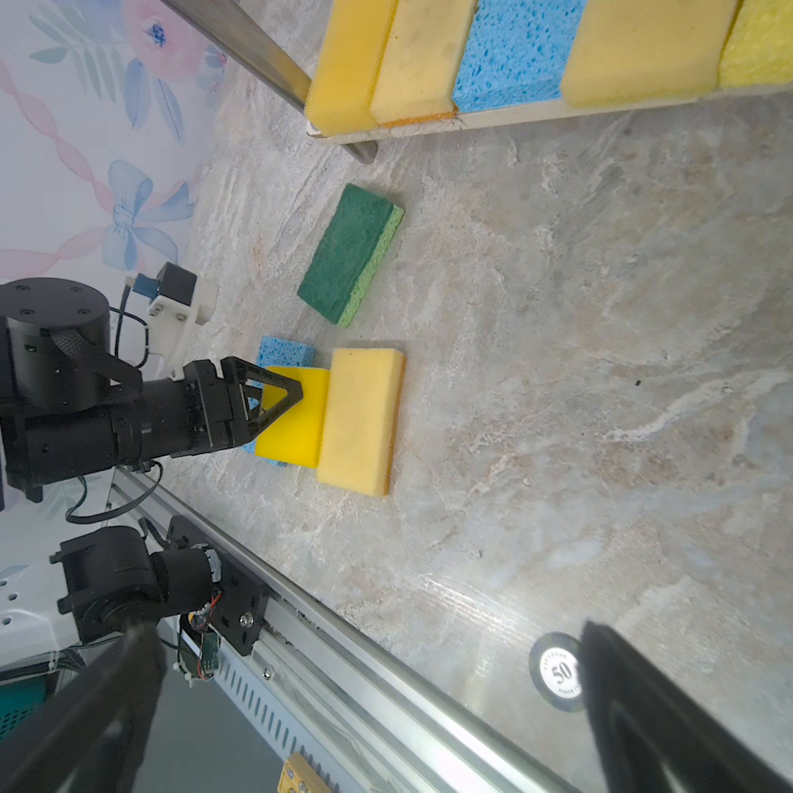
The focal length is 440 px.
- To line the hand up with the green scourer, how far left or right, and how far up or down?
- Left 11 mm, up 15 mm.
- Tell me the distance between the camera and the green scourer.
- 420 mm.
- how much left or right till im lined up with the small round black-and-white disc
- Right 118 mm.
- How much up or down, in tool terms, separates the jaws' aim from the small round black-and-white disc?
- Down 171 mm.
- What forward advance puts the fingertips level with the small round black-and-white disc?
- 117 mm.
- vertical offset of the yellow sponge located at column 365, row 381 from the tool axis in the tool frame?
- Down 75 mm.
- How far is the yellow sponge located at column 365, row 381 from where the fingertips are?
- 296 mm.
